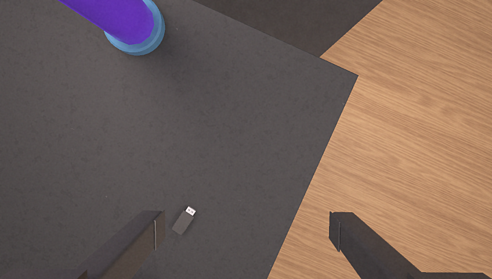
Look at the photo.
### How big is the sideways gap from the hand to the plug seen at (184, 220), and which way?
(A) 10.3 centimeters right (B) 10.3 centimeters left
B

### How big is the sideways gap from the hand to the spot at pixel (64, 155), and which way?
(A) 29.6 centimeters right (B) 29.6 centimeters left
B

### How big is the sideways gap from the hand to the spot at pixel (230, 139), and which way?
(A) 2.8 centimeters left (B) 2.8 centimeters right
A

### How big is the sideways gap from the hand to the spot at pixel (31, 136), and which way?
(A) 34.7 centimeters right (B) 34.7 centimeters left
B

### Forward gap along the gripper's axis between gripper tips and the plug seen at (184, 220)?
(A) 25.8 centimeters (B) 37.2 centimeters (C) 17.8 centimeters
A

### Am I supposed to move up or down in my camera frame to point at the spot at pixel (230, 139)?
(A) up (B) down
A

